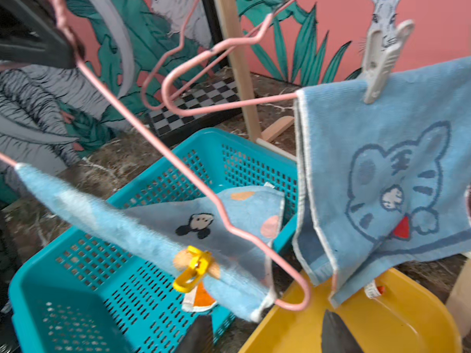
Question: Picture the camera frozen in place: which way must the light blue terry towel near (389,157) move to reach the horizontal centre of the image?
Answer: Left.

Question: Is the yellow tray near (402,327) situated farther than 10 cm from the tips of the gripper's fingers, straight-line? (yes/no)
Answer: Yes.

Question: Quick one: left or right to line the gripper up with the yellow clothespin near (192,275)?
Answer: Left.

Question: Relative to the photo, should the light blue terry towel near (389,157) be pushed down or up so it arrives at the yellow tray near (402,327)?
Answer: Down.

Question: relative to the light blue terry towel near (389,157), is the yellow clothespin down or up in the photo
Answer: Down.

Question: Would a 4.1 cm advance of the gripper leave its fingertips short of the spot where they're even with the yellow clothespin? (yes/no)
Answer: Yes.

Question: With respect to the yellow clothespin, where is the light blue terry towel near (389,157) in depth from the camera: farther or closer?
Answer: Farther.

